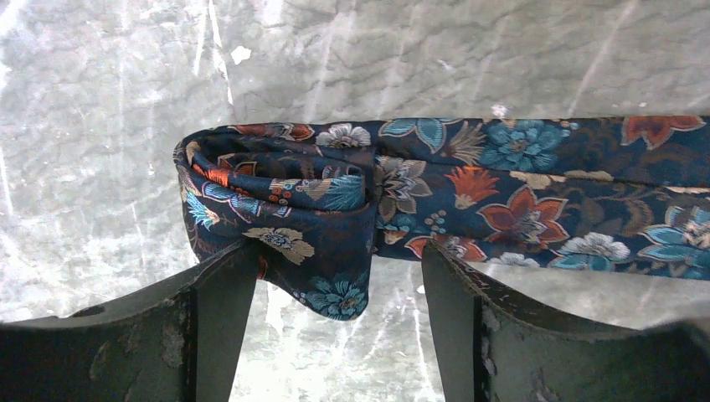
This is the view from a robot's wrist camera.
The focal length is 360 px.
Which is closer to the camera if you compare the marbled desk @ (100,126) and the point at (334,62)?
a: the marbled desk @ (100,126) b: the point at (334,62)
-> b
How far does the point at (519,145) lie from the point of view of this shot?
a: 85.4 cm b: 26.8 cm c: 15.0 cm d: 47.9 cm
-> c
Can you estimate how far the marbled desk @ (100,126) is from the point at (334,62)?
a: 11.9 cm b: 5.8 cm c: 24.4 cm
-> a
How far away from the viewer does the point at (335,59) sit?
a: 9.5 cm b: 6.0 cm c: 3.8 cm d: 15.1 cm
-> d
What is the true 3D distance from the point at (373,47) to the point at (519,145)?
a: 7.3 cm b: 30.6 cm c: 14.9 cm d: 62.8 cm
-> a
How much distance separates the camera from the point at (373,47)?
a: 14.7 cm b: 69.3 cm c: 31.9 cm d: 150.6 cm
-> a
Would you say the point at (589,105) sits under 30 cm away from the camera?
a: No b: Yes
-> b
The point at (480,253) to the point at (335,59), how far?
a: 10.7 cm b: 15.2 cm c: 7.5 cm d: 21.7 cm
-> a
